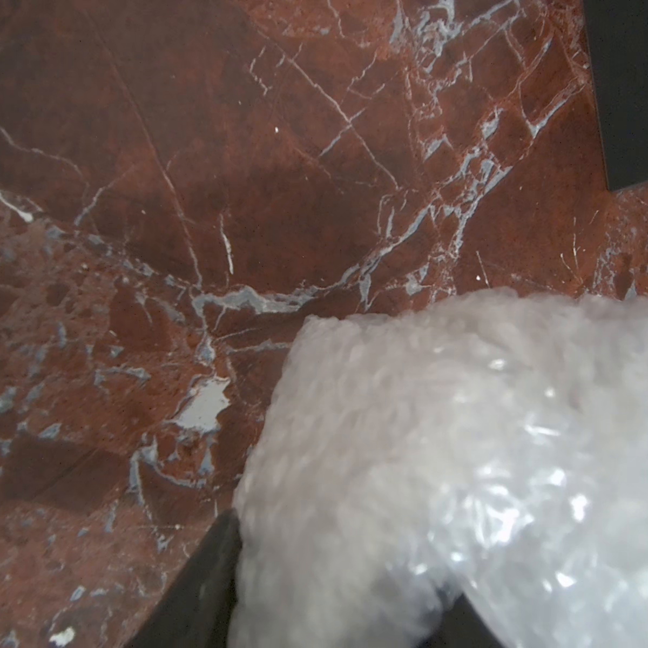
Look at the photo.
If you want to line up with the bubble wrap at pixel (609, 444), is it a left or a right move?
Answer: In this image, the bubble wrap at pixel (609, 444) sits on the gripper's right.
